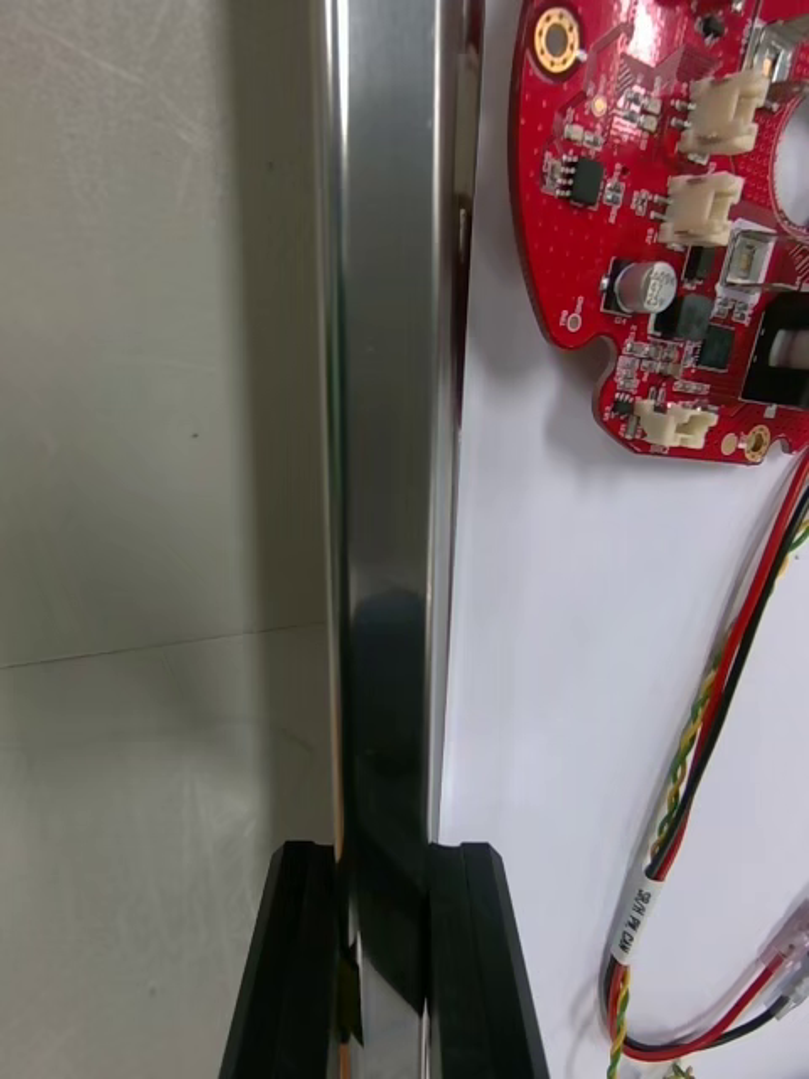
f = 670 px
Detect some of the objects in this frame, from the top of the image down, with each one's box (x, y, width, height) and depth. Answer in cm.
red circuit board: [509, 0, 300, 464]; 8.7 cm
multicolored wire cable: [603, 454, 206, 625]; 13.8 cm

